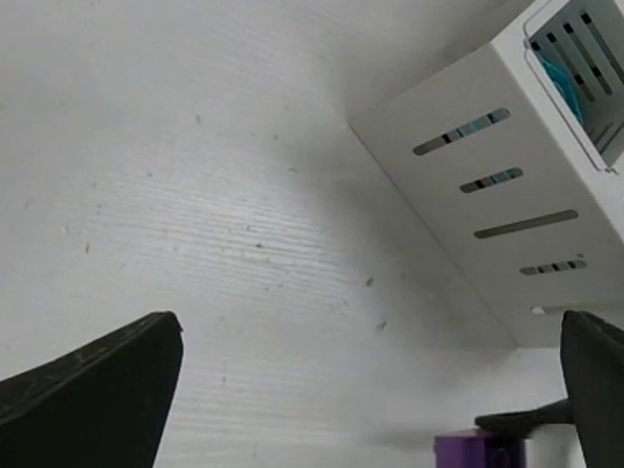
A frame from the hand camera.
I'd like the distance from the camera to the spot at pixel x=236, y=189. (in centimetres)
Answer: Maybe 35.0 cm.
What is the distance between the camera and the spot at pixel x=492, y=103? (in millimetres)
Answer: I'd say 296 mm.
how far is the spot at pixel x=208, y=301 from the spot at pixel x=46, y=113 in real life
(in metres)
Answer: It comes to 0.116 m.
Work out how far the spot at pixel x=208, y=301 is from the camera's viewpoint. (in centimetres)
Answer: It's roughly 33.4 cm from the lens.
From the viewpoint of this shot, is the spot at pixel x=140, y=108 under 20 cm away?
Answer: No.
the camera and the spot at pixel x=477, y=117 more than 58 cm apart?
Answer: No.
